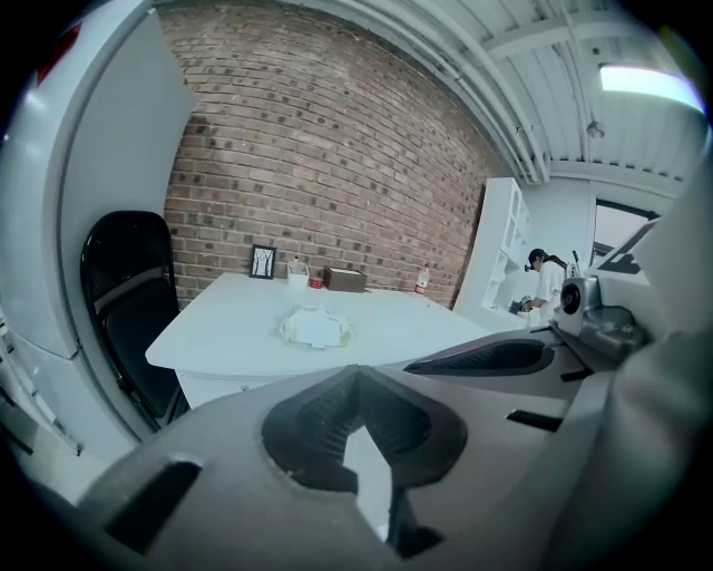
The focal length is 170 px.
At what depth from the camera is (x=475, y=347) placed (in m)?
0.088

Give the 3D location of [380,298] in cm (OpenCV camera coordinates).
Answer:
(12.3, 7.8, 85.7)

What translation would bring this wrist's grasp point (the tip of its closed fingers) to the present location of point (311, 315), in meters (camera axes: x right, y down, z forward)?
(-0.113, 0.021, 0.270)

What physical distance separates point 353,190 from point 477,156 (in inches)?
52.90

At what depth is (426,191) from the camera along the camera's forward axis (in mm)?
996

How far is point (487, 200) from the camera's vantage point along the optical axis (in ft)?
3.879

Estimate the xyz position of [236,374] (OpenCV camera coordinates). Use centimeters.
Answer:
(-21.1, 16.1, 23.9)

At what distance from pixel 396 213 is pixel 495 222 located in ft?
3.107

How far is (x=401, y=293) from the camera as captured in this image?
1047mm

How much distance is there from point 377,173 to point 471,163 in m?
1.033

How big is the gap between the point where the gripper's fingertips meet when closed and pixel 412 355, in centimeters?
38.1

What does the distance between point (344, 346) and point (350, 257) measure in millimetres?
598

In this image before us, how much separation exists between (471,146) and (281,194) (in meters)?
1.621

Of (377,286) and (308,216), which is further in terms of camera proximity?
(377,286)

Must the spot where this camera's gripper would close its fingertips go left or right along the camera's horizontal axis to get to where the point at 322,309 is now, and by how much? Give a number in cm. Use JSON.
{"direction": "left", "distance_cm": 9.3}

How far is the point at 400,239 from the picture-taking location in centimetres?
102.3

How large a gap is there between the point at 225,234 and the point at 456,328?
1.118m

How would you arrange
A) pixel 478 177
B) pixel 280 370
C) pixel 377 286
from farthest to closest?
1. pixel 478 177
2. pixel 377 286
3. pixel 280 370

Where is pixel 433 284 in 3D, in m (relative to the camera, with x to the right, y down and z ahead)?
(0.629, 0.014, 1.296)

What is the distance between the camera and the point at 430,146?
906mm

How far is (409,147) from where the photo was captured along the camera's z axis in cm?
85.2

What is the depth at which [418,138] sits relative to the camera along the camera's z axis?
852 mm

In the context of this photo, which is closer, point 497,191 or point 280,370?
point 280,370

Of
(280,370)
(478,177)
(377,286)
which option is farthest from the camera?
(478,177)

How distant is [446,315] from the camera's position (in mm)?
834

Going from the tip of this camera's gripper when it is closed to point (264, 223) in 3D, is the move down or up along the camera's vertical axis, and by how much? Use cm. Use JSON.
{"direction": "up", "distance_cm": 32.6}

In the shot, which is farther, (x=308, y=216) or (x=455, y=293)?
(x=455, y=293)
